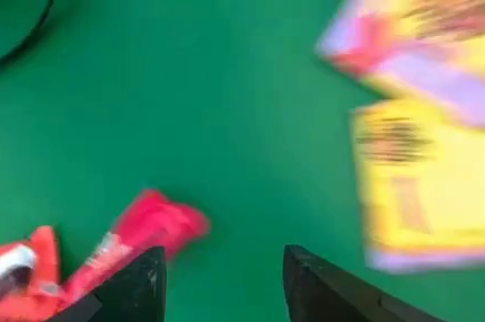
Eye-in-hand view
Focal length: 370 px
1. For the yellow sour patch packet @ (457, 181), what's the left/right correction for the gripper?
Best guess: 0.106 metres to the right.
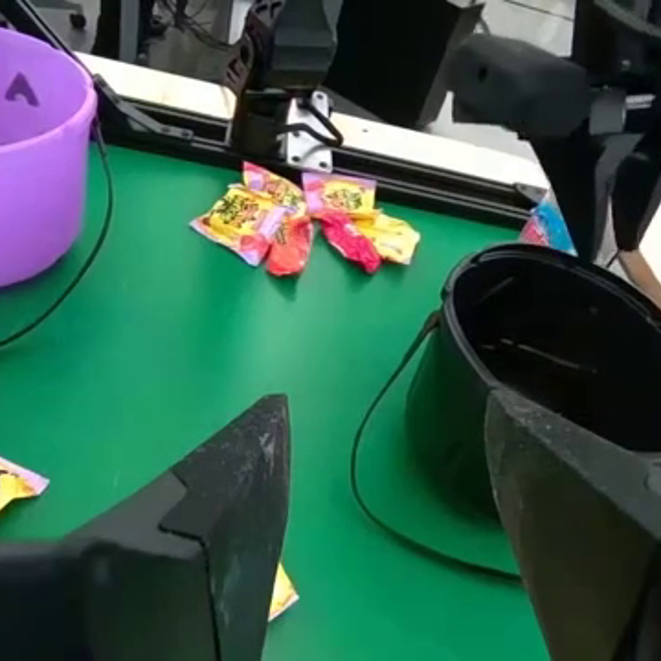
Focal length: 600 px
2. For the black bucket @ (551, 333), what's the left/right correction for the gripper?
Best guess: 0.163 metres to the right.
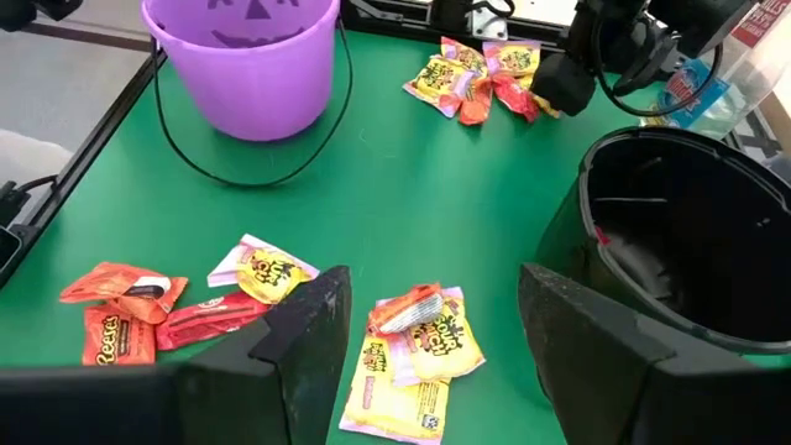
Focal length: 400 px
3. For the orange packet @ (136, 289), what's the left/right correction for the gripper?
Best guess: 0.216 metres to the left.
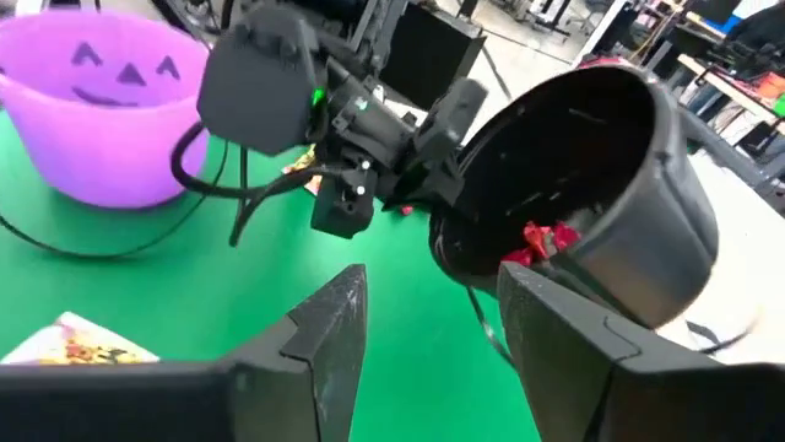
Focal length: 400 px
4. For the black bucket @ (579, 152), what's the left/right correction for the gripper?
Best guess: 0.142 metres to the right.
